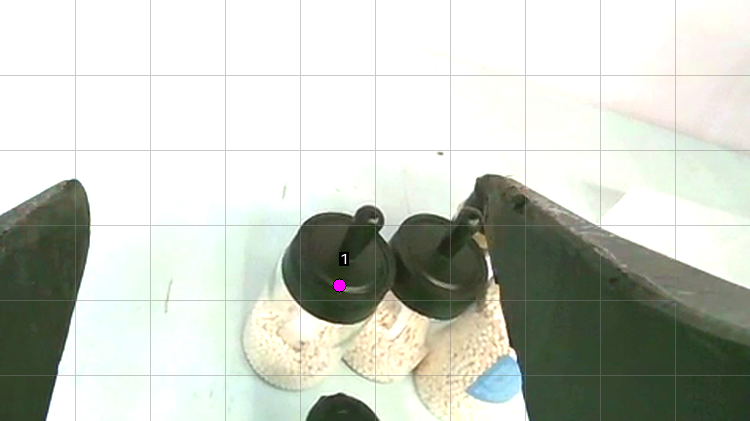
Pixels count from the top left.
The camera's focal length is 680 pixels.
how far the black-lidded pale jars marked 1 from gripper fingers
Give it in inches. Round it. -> 9 inches away.
